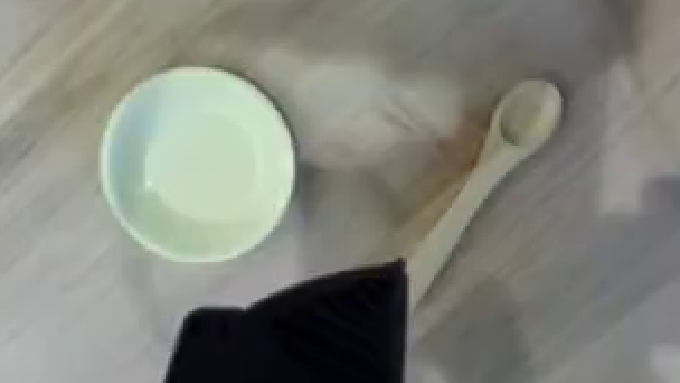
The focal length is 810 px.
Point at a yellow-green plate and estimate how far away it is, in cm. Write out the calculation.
Pixel: (200, 157)
Opposite edges: (101, 164), (294, 164)
Apparent span = 294 - 101 = 193 px
Actual span ≈ 7.8 cm
Depth = focal length × actual span / apparent span = 810 × 7.8 / 193 = 32.7 cm
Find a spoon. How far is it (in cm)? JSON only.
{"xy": [529, 108], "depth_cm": 33.5}
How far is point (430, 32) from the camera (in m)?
0.335
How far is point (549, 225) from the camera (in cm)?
34.5
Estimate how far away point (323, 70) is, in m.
0.338
